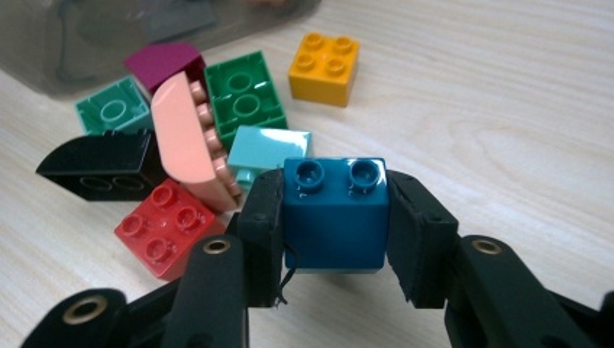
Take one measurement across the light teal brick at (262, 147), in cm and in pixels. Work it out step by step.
Physical size ≈ 2.8 cm
Edges: (231, 165), (292, 131)
Size in pixels = √((292 − 231)² + (165 − 131)²) = 70 px
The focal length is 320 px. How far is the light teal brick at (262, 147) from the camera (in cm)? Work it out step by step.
Distance from the camera = focal length × physical size / size in pixels = 320 × 2.8 / 70 = 12.8 cm
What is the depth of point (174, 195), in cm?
13.2
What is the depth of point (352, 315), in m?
0.125
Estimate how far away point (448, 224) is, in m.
0.068
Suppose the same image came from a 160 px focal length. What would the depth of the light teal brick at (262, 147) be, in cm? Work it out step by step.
Distance from the camera = focal length × physical size / size in pixels = 160 × 2.8 / 70 = 6.4 cm
